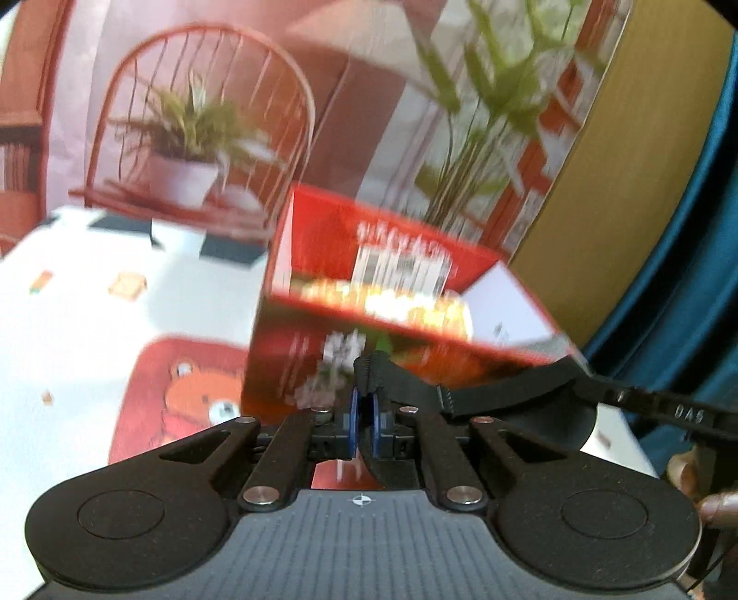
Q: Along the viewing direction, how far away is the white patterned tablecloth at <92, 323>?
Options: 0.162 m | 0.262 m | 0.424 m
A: 0.262 m
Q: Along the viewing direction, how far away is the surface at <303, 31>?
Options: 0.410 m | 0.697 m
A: 0.410 m
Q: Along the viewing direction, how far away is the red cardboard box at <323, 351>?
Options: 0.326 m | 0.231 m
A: 0.231 m
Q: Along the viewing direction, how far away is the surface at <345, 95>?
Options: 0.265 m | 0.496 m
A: 0.496 m
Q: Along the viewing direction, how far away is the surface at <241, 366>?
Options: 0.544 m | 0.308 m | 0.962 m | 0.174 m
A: 0.308 m
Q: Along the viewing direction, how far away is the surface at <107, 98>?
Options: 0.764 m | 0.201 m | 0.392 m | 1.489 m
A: 0.392 m
